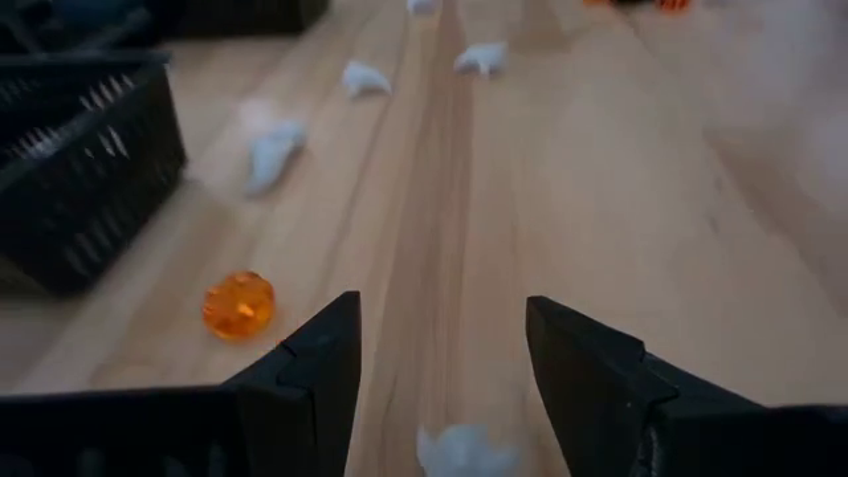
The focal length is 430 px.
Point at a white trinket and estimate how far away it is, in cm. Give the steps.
Pixel: (461, 451)
Opposite edges: (416, 450), (520, 450)
Apparent size = 520 − 416 = 104 px
Physical size ≈ 2.7 cm
Distance = focal length × physical size / apparent size = 430 × 2.7 / 104 = 11.2 cm
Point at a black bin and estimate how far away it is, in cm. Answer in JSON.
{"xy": [80, 172], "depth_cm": 14.6}
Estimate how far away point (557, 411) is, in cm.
8.8
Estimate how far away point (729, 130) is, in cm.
20.3
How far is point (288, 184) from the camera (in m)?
0.204
